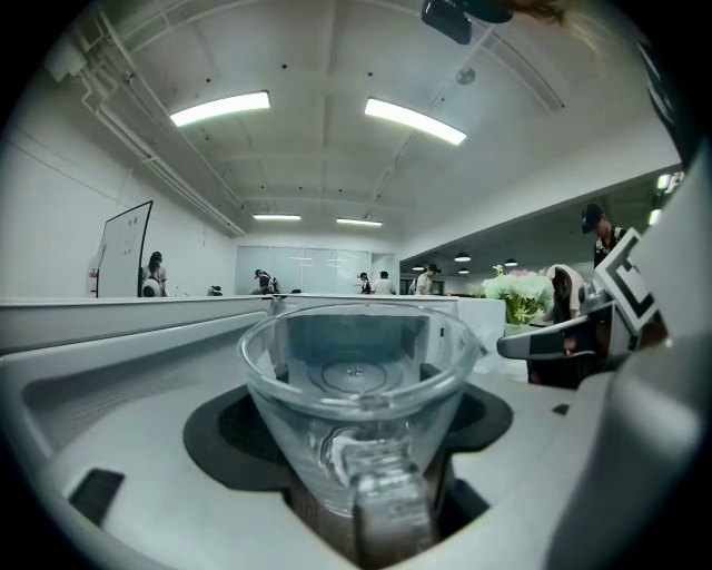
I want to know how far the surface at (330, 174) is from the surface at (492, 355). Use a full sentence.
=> A straight line from the surface at (330, 174) to the surface at (492, 355) would be 438 cm long.
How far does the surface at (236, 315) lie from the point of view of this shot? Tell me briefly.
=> The surface at (236, 315) is at a depth of 18 cm.
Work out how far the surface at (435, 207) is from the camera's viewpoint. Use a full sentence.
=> As far as I can tell, the surface at (435, 207) is 370 cm from the camera.
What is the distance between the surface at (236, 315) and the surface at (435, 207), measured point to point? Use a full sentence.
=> The surface at (435, 207) lies at a distance from the surface at (236, 315) of about 453 cm.
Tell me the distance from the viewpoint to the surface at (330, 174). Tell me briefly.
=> The scene depth at the surface at (330, 174) is 354 cm.
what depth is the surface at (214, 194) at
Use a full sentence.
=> Measured from the camera, the surface at (214, 194) is 293 cm away.
